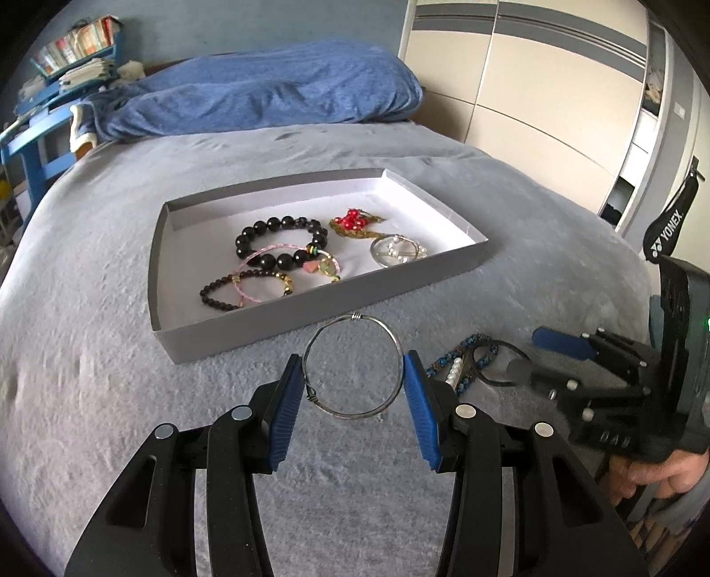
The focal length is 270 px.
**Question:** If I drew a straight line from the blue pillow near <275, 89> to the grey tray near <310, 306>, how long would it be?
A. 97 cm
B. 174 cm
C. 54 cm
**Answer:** A. 97 cm

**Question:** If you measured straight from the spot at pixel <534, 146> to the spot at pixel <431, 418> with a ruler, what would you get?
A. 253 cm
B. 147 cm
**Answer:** B. 147 cm

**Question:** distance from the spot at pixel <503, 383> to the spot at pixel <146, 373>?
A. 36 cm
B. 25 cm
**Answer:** B. 25 cm

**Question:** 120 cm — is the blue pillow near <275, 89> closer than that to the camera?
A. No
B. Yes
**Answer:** B. Yes

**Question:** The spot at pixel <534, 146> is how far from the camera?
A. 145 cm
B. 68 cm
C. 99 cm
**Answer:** C. 99 cm

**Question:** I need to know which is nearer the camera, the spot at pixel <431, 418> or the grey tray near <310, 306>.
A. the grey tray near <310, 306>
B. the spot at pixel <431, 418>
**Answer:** B. the spot at pixel <431, 418>

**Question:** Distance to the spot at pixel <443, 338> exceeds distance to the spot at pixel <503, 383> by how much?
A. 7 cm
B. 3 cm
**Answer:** B. 3 cm

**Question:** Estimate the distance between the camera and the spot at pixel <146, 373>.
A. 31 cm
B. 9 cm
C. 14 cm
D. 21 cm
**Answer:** C. 14 cm

